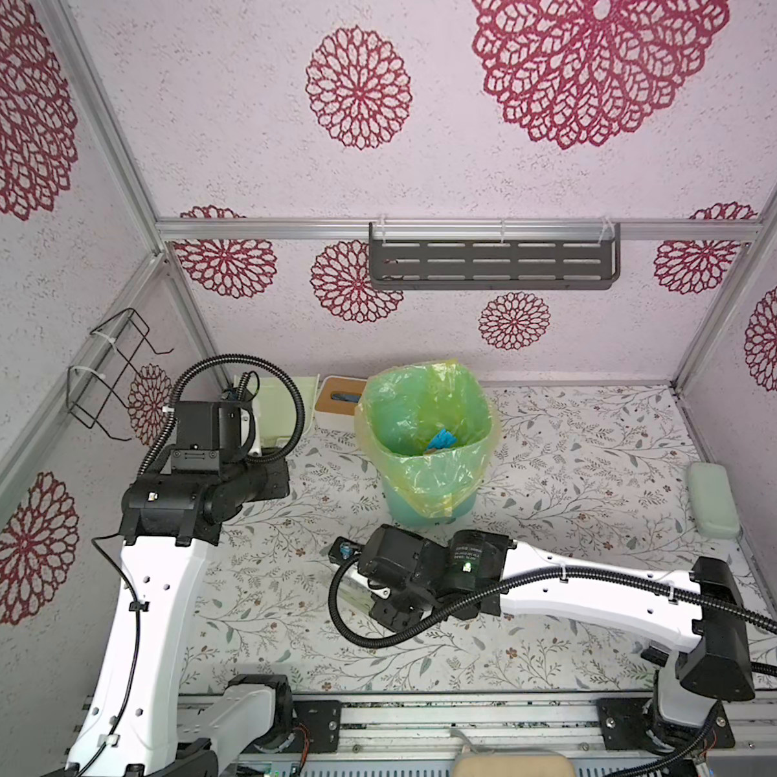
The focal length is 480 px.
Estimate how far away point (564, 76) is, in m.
0.765
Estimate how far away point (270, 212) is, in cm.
92.8
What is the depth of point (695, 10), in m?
0.706
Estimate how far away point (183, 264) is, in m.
1.013
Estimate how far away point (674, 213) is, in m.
0.947
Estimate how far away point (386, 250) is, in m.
0.948
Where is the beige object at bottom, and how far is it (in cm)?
(466, 763), 70.2 cm
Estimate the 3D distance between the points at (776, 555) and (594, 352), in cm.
58.7
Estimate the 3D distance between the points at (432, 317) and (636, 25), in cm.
61.6
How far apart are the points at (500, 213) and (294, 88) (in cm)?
41.4
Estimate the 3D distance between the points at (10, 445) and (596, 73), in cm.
101.5
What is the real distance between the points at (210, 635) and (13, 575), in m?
0.313
